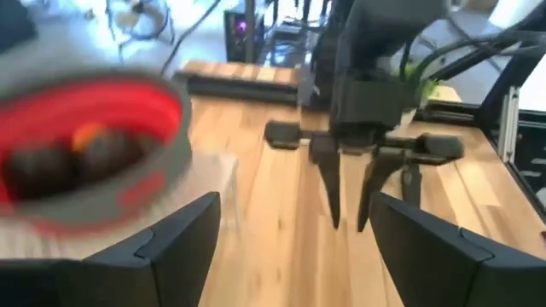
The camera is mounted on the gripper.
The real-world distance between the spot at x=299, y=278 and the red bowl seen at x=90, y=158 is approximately 10.9 in.
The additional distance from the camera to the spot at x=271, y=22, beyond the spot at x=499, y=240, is 86.6 in.
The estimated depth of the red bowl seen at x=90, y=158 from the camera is 9.3 in.
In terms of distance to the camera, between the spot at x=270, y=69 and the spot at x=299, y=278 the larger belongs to the spot at x=270, y=69.
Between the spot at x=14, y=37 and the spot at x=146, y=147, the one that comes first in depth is the spot at x=146, y=147.
